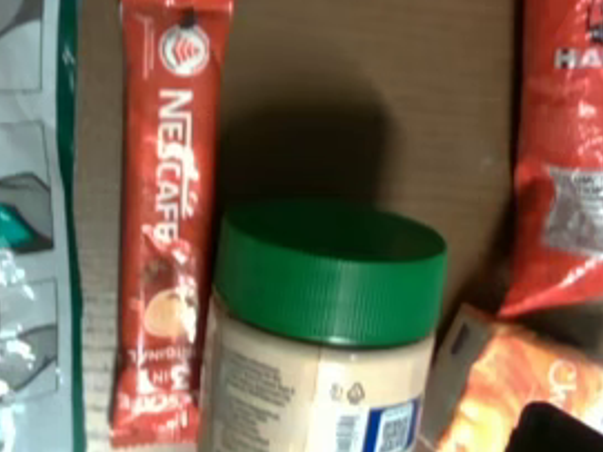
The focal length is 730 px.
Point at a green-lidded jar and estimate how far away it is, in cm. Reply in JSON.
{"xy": [330, 274], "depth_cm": 18.3}
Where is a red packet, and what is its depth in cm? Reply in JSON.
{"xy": [176, 7], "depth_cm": 21.0}
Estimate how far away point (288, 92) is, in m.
0.23
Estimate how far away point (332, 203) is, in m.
0.24
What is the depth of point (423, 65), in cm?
24.3
